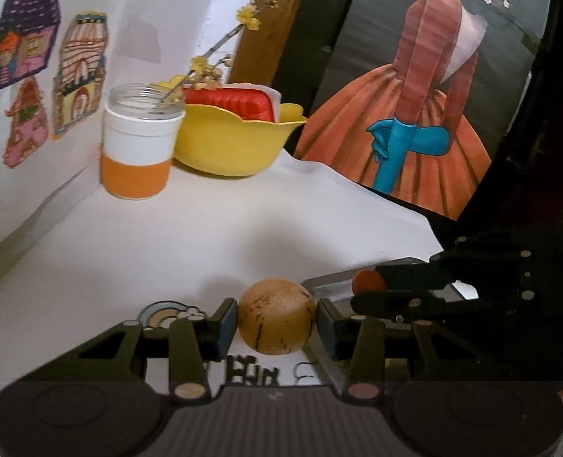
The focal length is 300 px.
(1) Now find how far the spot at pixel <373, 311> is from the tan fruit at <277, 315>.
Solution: 62 millimetres
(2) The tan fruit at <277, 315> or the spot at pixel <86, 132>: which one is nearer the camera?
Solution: the tan fruit at <277, 315>
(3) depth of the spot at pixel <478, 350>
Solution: 69 millimetres
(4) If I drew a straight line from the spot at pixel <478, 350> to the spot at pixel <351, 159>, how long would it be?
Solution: 753 millimetres
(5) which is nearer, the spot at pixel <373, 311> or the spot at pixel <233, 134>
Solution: the spot at pixel <373, 311>
